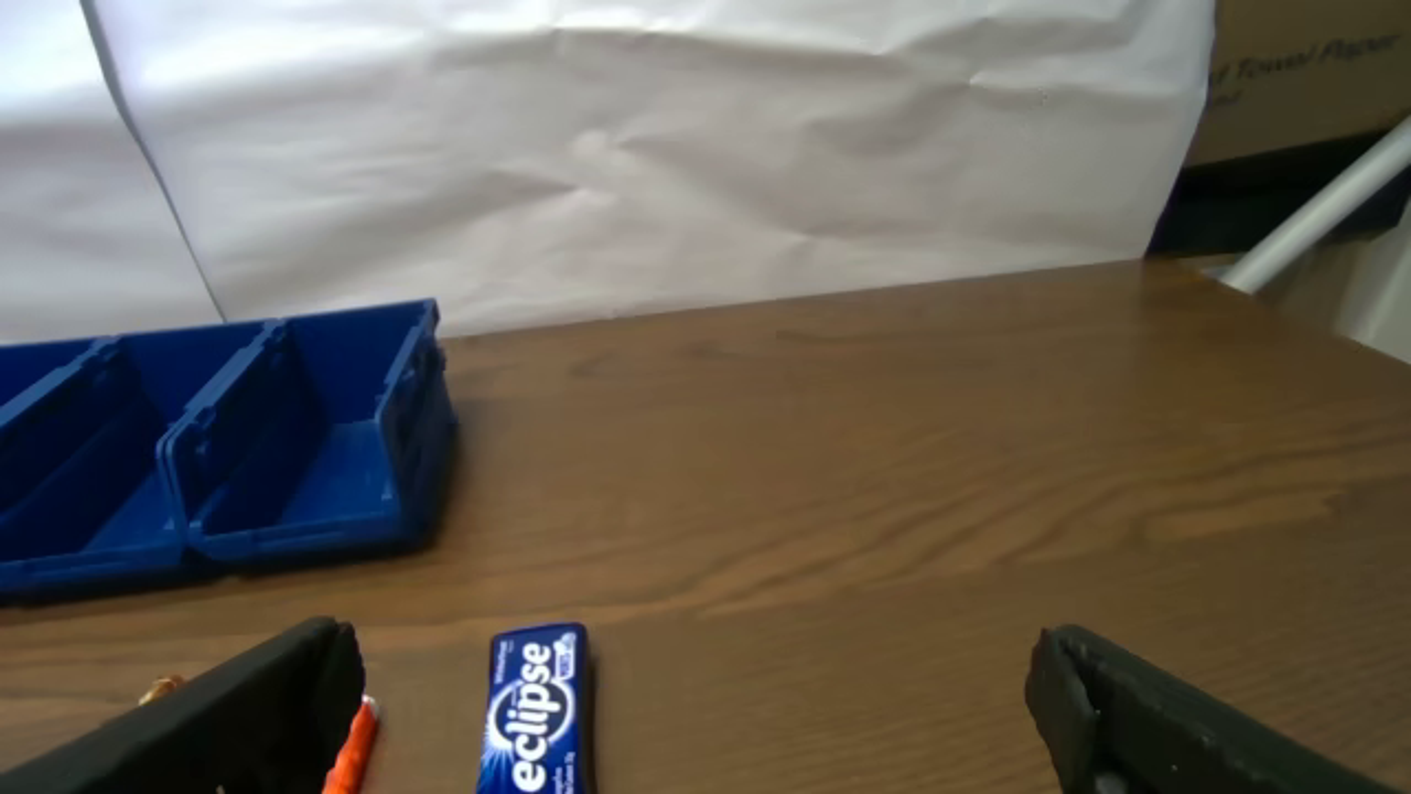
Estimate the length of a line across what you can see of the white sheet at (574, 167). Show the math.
Real size ~ 80.4 cm
Endpoints: (162, 167), (1178, 167)
Size in the image = 1178 - 162 = 1016 px
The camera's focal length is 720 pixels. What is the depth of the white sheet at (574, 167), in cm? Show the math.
Depth = focal length * real size / size in the image = 720 * 80.4 / 1016 = 57.0 cm
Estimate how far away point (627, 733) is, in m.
0.277
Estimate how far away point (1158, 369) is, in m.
0.490
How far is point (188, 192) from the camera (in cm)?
51.6
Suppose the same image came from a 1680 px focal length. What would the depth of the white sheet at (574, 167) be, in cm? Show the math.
Depth = focal length * real size / size in the image = 1680 * 80.4 / 1016 = 132.9 cm
